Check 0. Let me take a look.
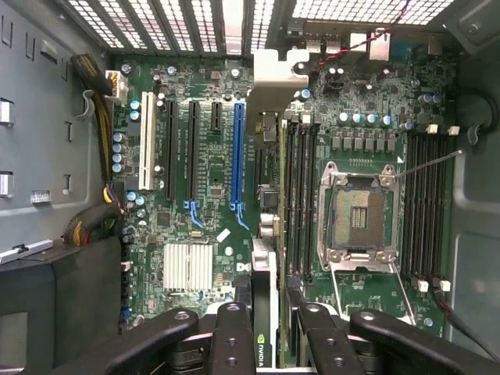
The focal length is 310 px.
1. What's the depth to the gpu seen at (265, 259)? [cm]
14.3 centimeters
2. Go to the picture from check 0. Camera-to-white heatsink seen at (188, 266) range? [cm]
28.3 centimeters
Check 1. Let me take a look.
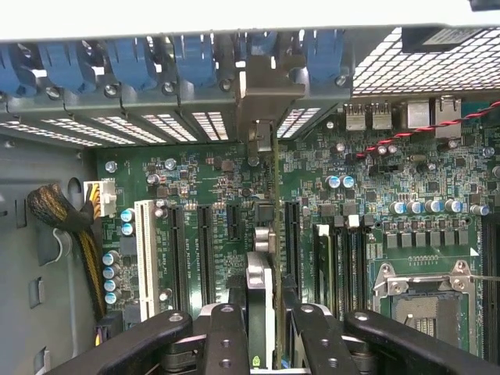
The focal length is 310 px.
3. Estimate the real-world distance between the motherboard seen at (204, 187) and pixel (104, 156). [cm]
7.4 centimeters
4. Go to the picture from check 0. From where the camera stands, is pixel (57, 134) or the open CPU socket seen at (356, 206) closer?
pixel (57, 134)
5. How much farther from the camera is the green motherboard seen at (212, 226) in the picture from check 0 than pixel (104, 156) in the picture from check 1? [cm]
7.0 centimeters
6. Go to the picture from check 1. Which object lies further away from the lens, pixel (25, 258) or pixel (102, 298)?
pixel (102, 298)
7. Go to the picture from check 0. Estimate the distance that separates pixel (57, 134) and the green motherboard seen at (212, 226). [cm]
14.4 centimeters
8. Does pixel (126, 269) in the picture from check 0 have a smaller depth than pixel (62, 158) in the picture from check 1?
no
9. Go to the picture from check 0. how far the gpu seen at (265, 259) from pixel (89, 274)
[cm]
13.6 centimeters
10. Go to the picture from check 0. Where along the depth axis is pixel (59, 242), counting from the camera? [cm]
21.1 centimeters
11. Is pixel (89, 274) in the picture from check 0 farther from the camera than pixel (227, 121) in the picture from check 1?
yes
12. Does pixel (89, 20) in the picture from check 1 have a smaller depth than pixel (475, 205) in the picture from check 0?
yes
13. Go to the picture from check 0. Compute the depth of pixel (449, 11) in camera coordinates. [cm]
23.2 centimeters
